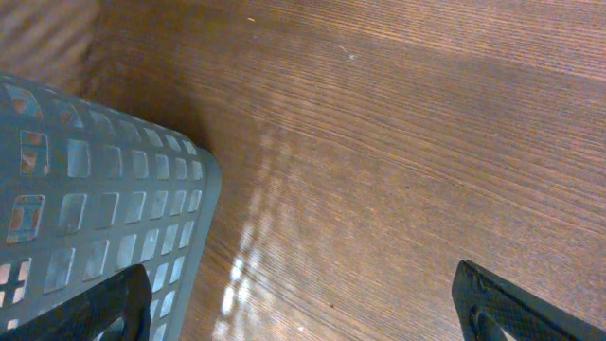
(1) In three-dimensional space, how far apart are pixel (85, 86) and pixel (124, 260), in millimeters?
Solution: Around 358 millimeters, point to point.
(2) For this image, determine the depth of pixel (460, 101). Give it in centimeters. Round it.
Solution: 25 centimeters.
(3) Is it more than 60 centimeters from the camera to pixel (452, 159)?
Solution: no
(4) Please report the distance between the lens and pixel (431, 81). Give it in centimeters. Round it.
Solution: The camera is 26 centimeters from pixel (431, 81).
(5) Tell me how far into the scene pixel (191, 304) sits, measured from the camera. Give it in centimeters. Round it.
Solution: Looks like 36 centimeters.
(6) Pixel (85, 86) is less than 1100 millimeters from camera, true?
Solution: yes
